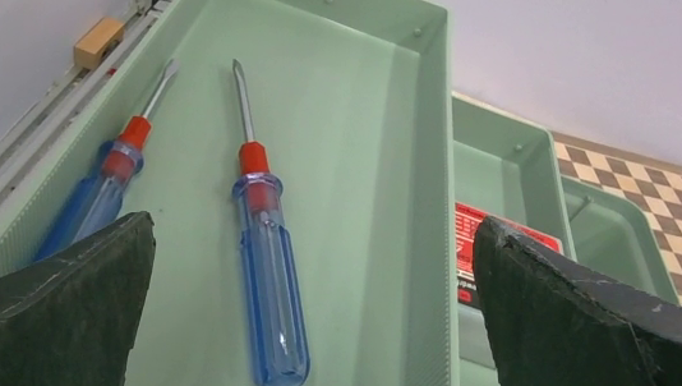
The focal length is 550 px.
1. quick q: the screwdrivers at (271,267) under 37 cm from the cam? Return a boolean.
true
